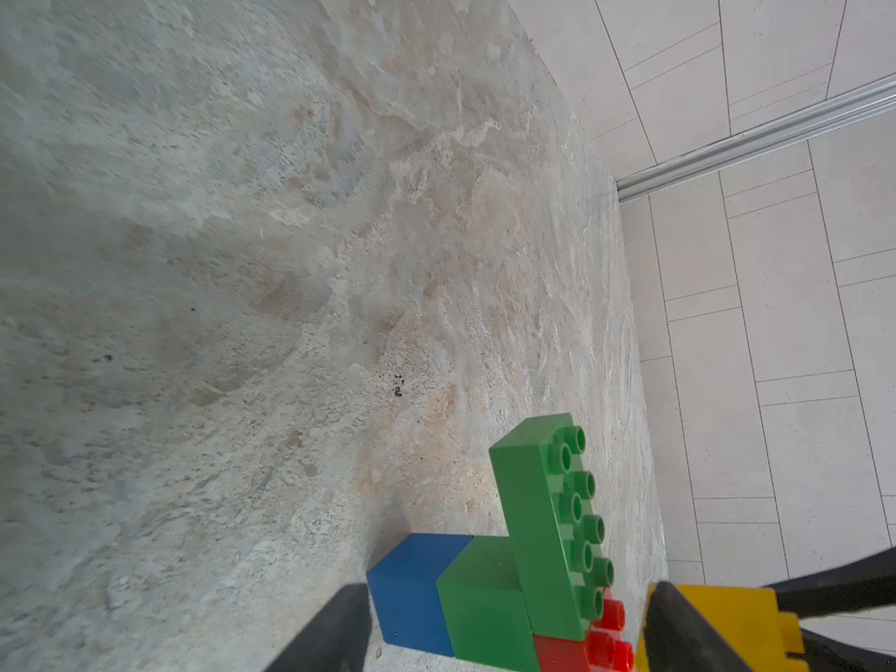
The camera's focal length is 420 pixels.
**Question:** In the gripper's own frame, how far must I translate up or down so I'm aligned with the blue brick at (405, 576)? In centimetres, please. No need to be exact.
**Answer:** down: 6

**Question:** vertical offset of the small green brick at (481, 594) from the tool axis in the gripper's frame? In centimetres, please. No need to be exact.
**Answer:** down: 5

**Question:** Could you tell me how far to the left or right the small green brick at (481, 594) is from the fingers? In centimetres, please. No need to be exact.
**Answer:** left: 1

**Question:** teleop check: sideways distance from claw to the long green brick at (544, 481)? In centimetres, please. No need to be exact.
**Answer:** right: 1

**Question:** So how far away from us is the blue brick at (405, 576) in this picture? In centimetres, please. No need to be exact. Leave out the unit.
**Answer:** 17

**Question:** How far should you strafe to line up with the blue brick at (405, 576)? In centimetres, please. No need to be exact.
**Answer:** left: 4

